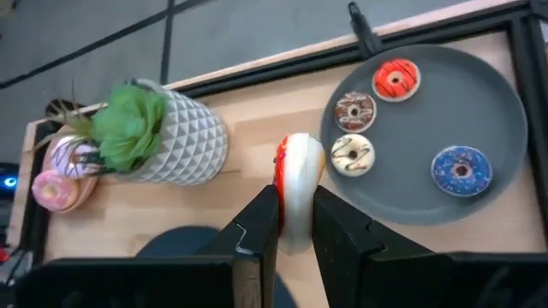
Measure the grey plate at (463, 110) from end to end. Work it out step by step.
Real span: about 19.2 cm
Edges: (423, 45), (423, 224)
Span in pixels = 224 - 45 = 179 px
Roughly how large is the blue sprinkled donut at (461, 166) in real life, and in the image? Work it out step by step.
Real span: about 4.9 cm
Edges: (461, 146), (461, 196)
Span in pixels = 196 - 146 = 50 px
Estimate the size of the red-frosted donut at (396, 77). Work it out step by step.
Real span: about 4.8 cm
Edges: (396, 59), (396, 101)
Span in pixels = 101 - 59 = 42 px
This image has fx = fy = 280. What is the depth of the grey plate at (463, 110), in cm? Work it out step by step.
Distance from the camera = focal length * real span / span in pixels = 280 * 19.2 / 179 = 30.0 cm
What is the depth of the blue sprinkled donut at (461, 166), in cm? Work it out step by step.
Distance from the camera = focal length * real span / span in pixels = 280 * 4.9 / 50 = 27.4 cm
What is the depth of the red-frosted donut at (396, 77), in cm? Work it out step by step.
Distance from the camera = focal length * real span / span in pixels = 280 * 4.8 / 42 = 32.0 cm
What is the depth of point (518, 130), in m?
0.255
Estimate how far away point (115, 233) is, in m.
0.517
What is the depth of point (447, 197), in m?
0.281
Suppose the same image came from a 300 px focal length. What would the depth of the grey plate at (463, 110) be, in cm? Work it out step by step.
Distance from the camera = focal length * real span / span in pixels = 300 * 19.2 / 179 = 32.2 cm
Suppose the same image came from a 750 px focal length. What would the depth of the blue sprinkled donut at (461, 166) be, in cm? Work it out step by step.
Distance from the camera = focal length * real span / span in pixels = 750 * 4.9 / 50 = 73.5 cm
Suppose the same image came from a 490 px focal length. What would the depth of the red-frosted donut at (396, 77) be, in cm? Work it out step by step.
Distance from the camera = focal length * real span / span in pixels = 490 * 4.8 / 42 = 56.0 cm
